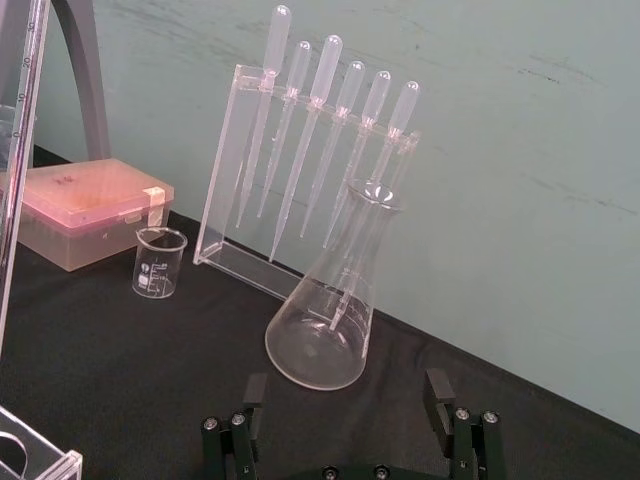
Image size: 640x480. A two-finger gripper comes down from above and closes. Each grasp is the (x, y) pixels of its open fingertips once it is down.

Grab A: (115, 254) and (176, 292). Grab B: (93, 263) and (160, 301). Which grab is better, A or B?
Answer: A

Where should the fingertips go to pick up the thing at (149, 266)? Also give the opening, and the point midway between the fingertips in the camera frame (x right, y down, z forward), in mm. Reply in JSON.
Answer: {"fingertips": [[119, 262], [193, 271]], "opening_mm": 60, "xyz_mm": [-142, 18, 336]}

